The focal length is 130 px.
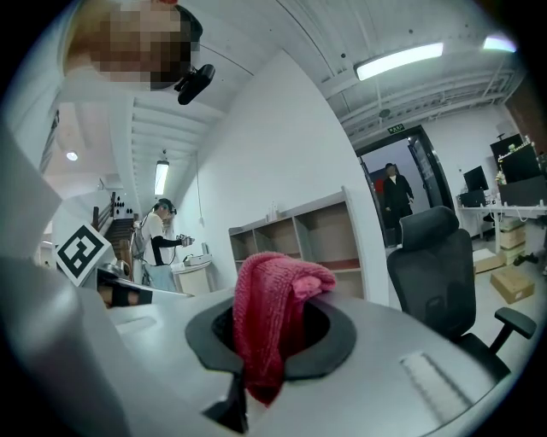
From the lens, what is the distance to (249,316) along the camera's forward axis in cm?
7.1

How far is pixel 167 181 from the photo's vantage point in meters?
2.396

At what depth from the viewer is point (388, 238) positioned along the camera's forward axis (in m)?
2.332

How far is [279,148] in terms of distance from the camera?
81.0 cm

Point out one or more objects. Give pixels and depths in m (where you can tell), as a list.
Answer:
- cloth (272, 291)
- shelf (309, 236): 0.685 m

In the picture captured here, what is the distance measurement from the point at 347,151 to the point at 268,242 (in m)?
0.717

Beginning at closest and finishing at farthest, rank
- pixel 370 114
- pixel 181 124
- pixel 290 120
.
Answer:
pixel 290 120 → pixel 181 124 → pixel 370 114

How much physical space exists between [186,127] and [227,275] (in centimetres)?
213.6

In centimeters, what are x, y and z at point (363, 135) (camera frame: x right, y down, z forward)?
(200.3, -183.9, 223.6)

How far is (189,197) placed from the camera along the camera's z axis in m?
2.194

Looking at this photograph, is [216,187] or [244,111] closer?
[244,111]

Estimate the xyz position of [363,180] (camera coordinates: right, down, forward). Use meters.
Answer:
(0.413, -0.171, 0.510)

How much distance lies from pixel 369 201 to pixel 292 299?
0.612m

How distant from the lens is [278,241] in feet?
2.794

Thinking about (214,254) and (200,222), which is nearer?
(214,254)

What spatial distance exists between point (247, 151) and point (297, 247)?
887mm

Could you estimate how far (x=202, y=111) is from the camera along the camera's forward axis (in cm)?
116.8

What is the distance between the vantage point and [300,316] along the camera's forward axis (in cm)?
7.4
